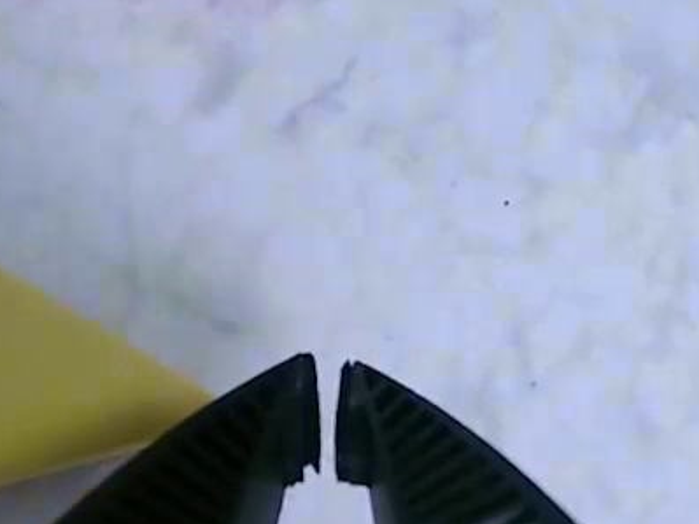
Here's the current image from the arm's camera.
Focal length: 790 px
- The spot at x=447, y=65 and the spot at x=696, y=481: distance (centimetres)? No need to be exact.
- 11cm
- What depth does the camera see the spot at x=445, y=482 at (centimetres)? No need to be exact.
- 10cm
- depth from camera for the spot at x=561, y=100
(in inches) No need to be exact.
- 7in
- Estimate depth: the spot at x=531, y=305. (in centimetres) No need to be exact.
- 17cm
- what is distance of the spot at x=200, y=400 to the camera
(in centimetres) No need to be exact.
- 14cm
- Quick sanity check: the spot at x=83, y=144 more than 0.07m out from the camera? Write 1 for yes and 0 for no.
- 1
